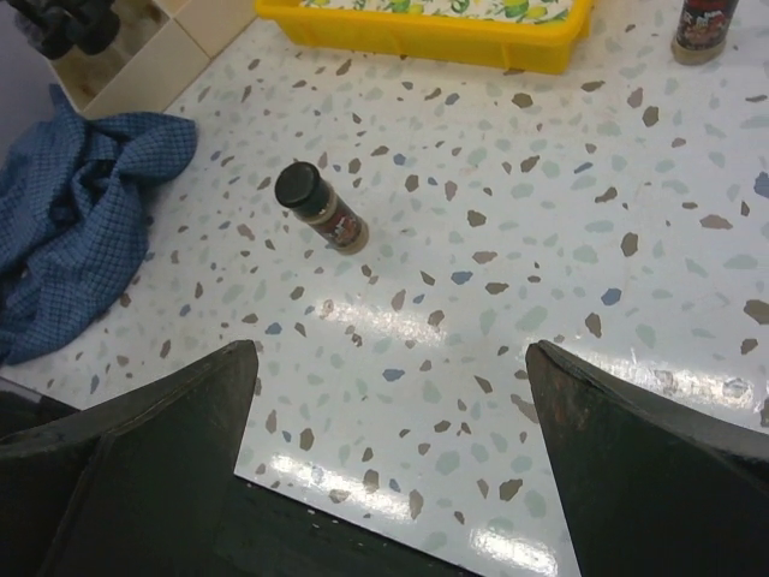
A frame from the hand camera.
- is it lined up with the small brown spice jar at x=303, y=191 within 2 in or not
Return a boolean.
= False
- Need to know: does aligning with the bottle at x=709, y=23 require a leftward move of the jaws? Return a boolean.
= False
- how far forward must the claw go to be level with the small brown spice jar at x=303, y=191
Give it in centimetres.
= 21.4
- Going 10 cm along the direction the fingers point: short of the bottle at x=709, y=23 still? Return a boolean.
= True
